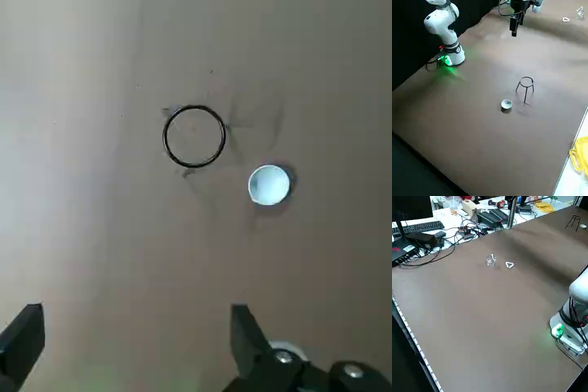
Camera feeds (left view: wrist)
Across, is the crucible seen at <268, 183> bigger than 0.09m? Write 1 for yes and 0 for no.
0
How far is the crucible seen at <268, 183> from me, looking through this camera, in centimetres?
53.0cm
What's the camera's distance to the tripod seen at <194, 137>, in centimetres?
53.2cm
